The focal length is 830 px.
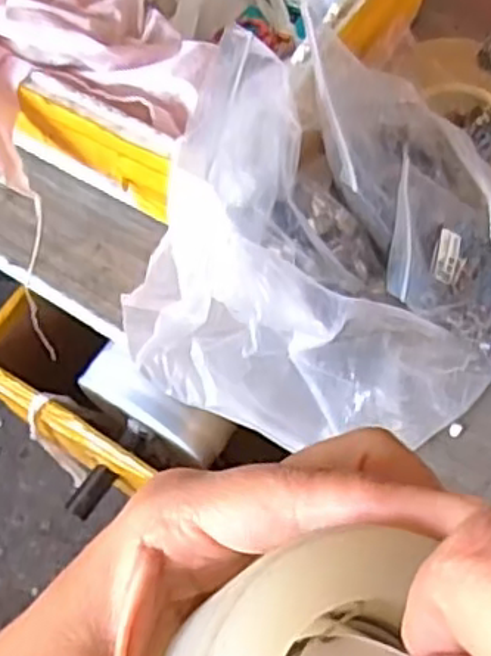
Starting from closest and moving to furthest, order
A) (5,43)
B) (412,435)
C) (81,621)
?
1. (81,621)
2. (412,435)
3. (5,43)

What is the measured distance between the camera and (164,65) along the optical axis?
55.4 centimetres

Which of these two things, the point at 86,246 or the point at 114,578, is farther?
the point at 86,246

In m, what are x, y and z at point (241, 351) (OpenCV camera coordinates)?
(-0.002, 0.015, 0.525)

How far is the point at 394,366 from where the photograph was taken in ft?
1.735

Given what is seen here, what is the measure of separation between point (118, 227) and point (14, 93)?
111mm

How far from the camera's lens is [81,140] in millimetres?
572

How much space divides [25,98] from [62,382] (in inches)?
21.18

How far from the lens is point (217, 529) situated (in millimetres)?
178

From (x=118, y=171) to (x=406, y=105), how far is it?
19.6cm

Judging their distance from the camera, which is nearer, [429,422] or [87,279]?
[429,422]

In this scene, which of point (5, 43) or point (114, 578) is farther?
point (5, 43)

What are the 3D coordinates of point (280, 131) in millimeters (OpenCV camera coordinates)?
(22, -115, 501)

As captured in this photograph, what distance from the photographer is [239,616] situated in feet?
0.452

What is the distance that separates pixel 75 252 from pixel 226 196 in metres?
0.235

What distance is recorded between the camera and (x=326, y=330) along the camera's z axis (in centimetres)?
46.3

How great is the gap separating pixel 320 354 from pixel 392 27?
0.275 metres

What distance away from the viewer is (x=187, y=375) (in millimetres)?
518

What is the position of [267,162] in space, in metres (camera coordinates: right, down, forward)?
(0.014, -0.096, 0.494)

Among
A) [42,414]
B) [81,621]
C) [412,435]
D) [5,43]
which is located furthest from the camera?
[42,414]

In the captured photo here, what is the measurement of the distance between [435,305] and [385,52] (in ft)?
0.678

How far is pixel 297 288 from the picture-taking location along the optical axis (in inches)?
17.90

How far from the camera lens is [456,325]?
0.527 meters
